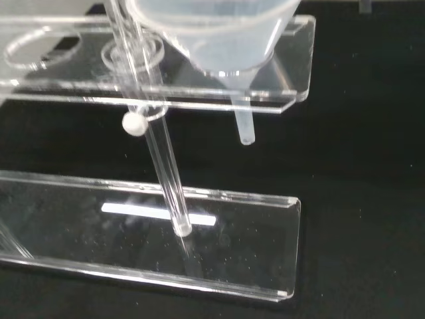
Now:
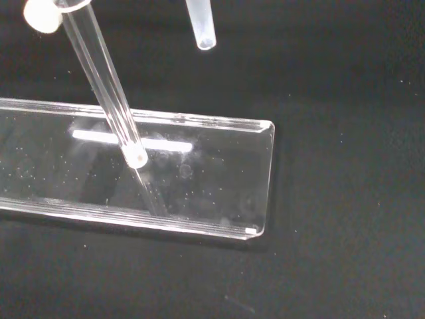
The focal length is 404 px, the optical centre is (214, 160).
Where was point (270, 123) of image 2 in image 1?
[297, 200]
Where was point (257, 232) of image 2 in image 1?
[288, 294]
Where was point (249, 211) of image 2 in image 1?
[280, 276]
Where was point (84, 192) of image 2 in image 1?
[138, 256]
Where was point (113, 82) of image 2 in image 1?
[173, 167]
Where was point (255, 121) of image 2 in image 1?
[284, 198]
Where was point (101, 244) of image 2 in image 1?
[152, 302]
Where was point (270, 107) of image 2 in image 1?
[296, 186]
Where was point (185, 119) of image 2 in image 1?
[224, 196]
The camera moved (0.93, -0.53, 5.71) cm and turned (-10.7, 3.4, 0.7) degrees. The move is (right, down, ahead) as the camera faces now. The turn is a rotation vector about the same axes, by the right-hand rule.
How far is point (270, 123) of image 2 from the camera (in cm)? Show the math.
In image 1: (297, 200)
Lens distortion: small
Corrected for the turn = (297, 200) rotated by (10.7, -3.4, -0.7) degrees = (272, 123)
Disparity in x = 272 - 270 = 2 px, too small to triangulate
Estimated depth ≈ 31.9 cm
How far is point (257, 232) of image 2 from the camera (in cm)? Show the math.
In image 1: (288, 294)
Lens distortion: small
Corrected for the turn = (288, 294) rotated by (10.7, -3.4, -0.7) degrees = (262, 213)
Disparity in y = 213 - 232 = -19 px
Pixels from centre = 213 - 160 = 53 px
Depth = (focal length * move down - pixels from centre * move ahead) / disparity = (404 * (-0.53) - 53 * 5.71) / (-19) = (-214.12 - 302.63) / (-19) = -516.75 / (-19) = 27.2 cm
